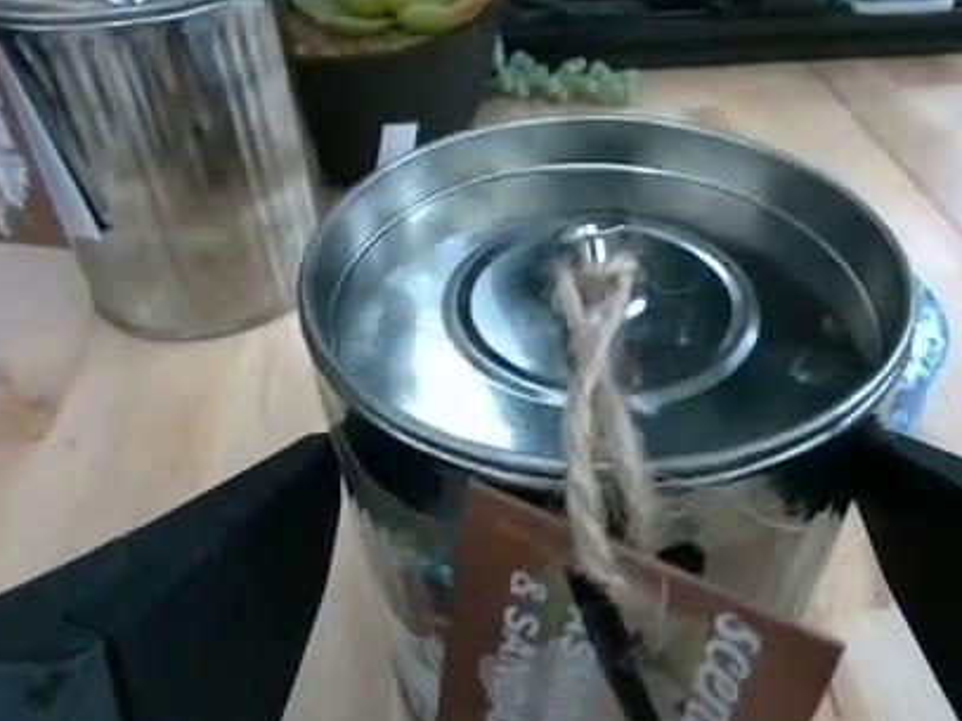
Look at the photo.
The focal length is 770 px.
end-effector offset to the silvery metal holder at (x=703, y=377) (cm; use signs: + is right and up and forward) = (0.9, 1.9, -0.9)
